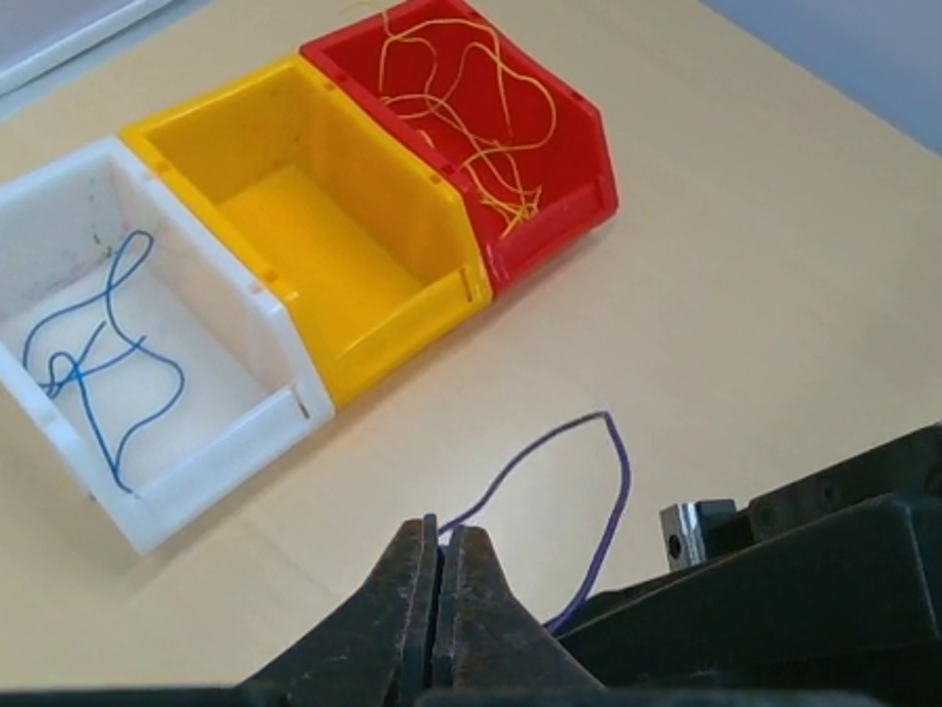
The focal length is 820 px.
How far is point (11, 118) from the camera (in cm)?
51.5
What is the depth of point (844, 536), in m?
0.12
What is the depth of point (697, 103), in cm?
64.3
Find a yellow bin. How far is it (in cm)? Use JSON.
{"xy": [334, 215], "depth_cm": 52.0}
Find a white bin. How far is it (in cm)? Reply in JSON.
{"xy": [13, 256], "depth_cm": 42.0}
